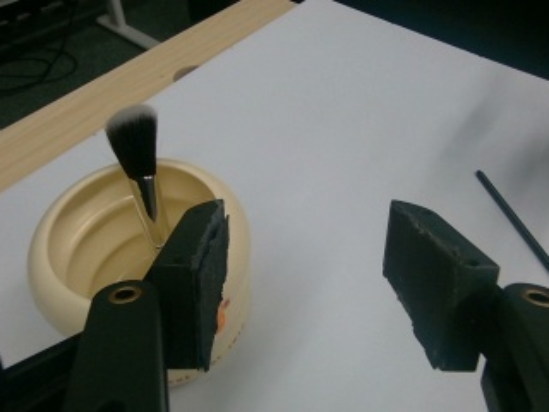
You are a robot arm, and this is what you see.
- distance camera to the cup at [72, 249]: 0.195 m.
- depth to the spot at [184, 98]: 0.386 m.
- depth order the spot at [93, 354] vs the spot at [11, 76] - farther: The spot at [11, 76].
